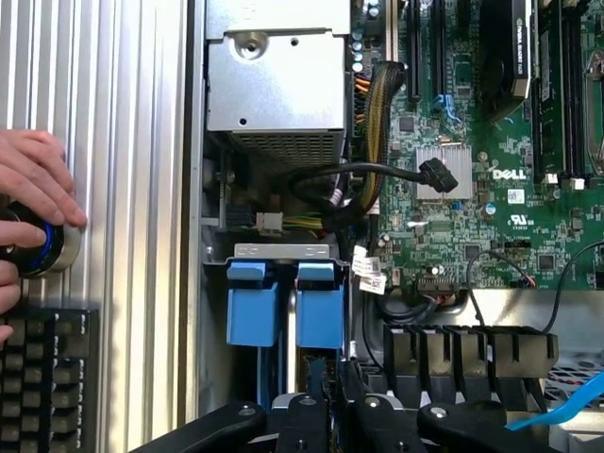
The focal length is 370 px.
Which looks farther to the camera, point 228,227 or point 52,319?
point 52,319

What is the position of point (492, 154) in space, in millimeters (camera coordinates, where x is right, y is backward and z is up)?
(158, -306, 63)

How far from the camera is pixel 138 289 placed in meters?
0.34

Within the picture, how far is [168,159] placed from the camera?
34.8cm

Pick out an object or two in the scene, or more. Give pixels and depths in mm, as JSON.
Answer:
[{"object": "keyboard", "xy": [48, 377], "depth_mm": 305}, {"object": "disk", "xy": [320, 316], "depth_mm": 171}]

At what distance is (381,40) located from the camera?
31.0cm

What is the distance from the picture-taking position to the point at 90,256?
1.135ft

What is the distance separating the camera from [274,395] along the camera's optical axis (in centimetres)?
19.4

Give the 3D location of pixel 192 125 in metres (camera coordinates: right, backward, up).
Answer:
(-0.049, -0.166, 0.047)

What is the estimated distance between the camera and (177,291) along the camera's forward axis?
0.34m

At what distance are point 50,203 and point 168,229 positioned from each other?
0.10 meters

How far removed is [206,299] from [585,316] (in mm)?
312

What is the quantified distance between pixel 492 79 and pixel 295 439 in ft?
0.91

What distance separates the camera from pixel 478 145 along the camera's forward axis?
307 millimetres

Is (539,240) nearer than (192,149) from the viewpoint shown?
No

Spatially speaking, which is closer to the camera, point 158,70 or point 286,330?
point 286,330

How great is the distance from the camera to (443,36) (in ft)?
1.00

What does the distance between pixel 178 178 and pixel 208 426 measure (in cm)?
28.4
